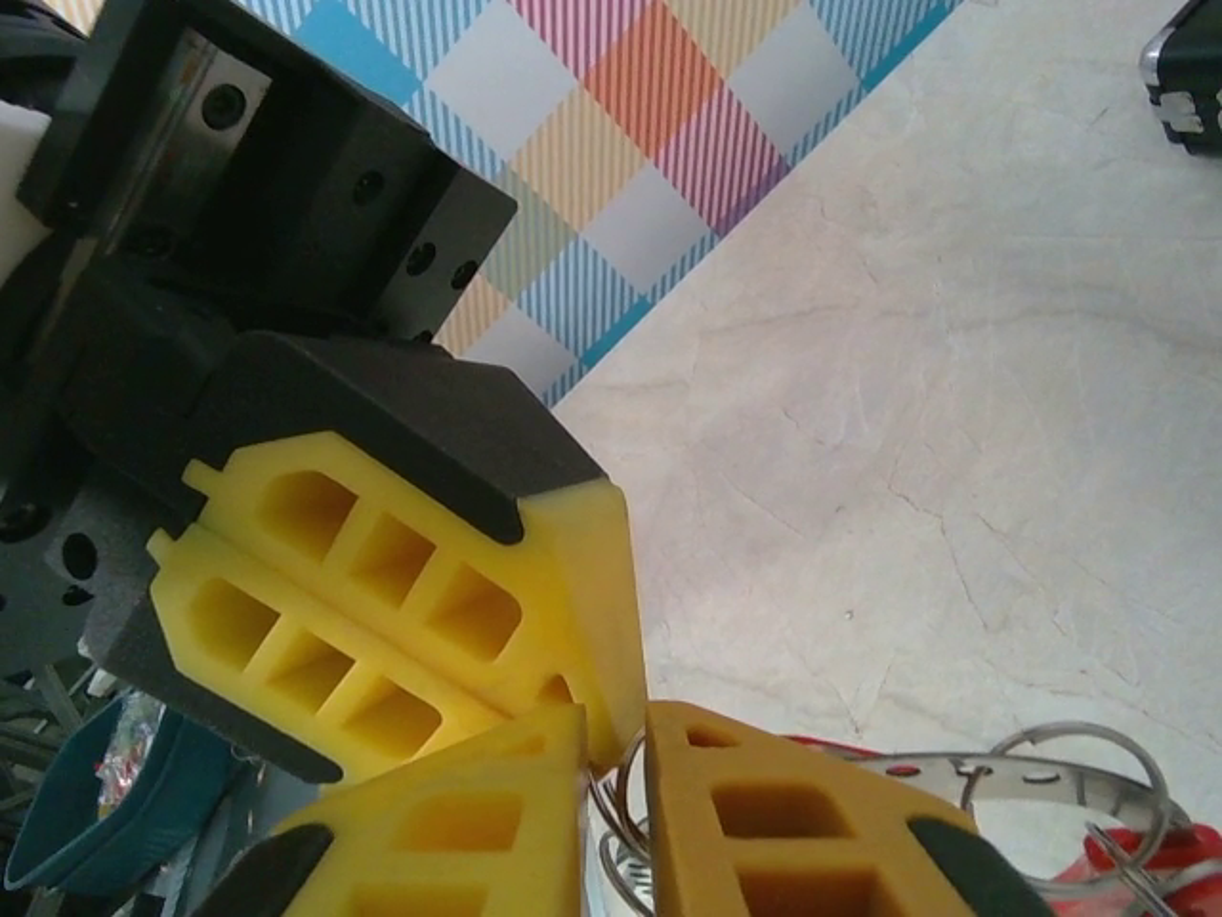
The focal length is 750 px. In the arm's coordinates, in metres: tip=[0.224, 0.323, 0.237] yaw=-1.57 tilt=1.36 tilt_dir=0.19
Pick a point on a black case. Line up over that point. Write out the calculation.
Black case: at (1180, 58)
Where the gripper would land: (622, 749)
Gap right in the picture ≈ 0.181 m
Gap up in the picture ≈ 0.295 m
Picture right, in the arm's axes = (cos(yaw), sin(yaw)) = (cos(-1.57), sin(-1.57)) = (0.001, -1.000)
Picture up, in the arm's axes = (-sin(yaw), cos(yaw)) = (1.000, 0.001)
Move = gap right × picture right + gap up × picture up = 0.181 × (0.001, -1.000) + 0.295 × (1.000, 0.001) = (0.295, -0.181) m
Target = tip + move = (0.224, 0.323) + (0.295, -0.181) = (0.519, 0.142) m
Distance to move = √(0.295² + (-0.181)²) = 0.346 m
Lined up to begin with (within 0.02 m)? 0.346 ≥ 0.02, so no
